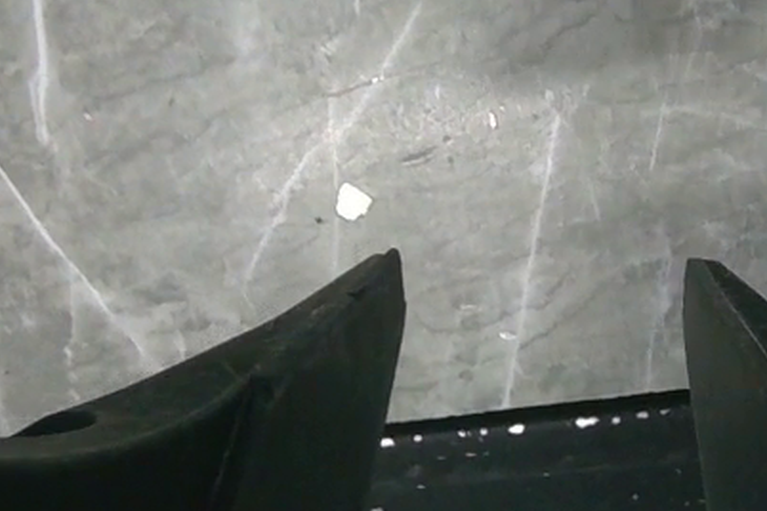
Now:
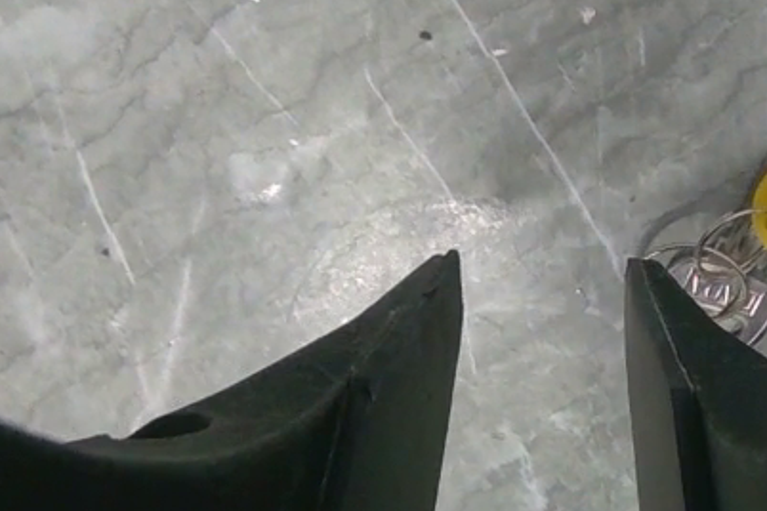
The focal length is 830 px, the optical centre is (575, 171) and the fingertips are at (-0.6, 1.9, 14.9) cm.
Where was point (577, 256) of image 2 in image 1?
out of view
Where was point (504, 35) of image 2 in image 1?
out of view
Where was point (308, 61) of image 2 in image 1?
out of view
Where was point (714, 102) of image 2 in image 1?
out of view
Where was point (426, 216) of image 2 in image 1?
[663, 7]
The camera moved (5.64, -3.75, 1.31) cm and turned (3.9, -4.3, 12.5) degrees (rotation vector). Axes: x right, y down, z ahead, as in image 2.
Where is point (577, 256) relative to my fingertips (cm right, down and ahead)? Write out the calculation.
Match in image 1: out of view, so can't triangulate
Depth by eye ~ 17.1 cm
Right of the camera = (x - centre x) * depth / focal length = (577 - 575) * 17.1 / 830 = 0.0 cm
Down from the camera = (y - centre y) * depth / focal length = (256 - 171) * 17.1 / 830 = 1.8 cm
From the fingertips = (right, down, depth) - fingertips = (0.0, 1.8, 17.1) - (-0.6, 1.9, 14.9) = (0.6, -0.1, 2.2) cm
If I closed now, would that point be between the fingertips? maybe
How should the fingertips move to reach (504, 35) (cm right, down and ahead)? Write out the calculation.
Match in image 1: out of view, so can't triangulate
Depth by eye ~ 15.4 cm
Right of the camera = (x - centre x) * depth / focal length = (504 - 575) * 15.4 / 830 = -1.3 cm
Down from the camera = (y - centre y) * depth / focal length = (35 - 171) * 15.4 / 830 = -2.5 cm
From the fingertips = (right, down, depth) - fingertips = (-1.3, -2.5, 15.4) - (-0.6, 1.9, 14.9) = (-0.7, -4.4, 0.5) cm
If I closed now, would that point be between the fingertips? no
